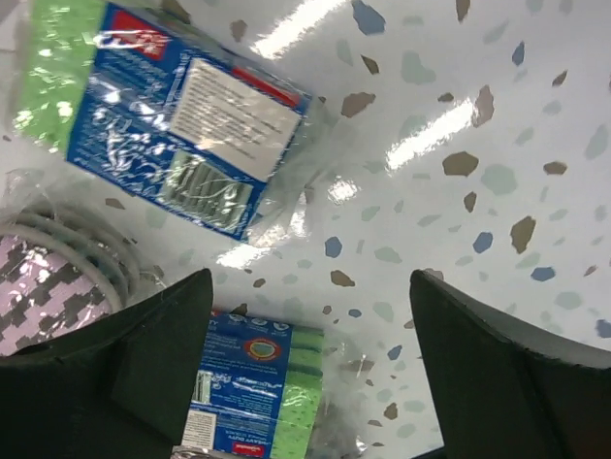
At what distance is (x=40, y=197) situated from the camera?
259mm

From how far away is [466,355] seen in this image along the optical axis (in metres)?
0.094

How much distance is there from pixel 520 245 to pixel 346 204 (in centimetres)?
12.1

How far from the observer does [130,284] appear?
26.2 cm

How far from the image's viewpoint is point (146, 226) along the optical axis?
0.864ft

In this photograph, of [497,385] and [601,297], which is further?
[601,297]

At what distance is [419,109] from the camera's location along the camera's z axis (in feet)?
0.723

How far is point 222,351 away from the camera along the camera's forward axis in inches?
9.63

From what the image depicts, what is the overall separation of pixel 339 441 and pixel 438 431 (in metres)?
0.088

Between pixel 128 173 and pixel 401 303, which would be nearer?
pixel 128 173

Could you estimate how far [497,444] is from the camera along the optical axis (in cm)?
7.8

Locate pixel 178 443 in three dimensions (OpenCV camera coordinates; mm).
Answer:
(-38, 64, 114)

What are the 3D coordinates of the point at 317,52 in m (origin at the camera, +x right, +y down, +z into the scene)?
(0.007, -0.098, 0.211)

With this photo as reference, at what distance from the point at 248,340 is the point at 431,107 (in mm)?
188

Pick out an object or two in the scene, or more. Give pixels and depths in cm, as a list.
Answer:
- pack (166, 141): 17.4 cm

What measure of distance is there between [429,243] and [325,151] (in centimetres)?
9.3

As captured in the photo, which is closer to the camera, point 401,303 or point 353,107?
point 353,107

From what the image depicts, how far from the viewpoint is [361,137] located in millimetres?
229
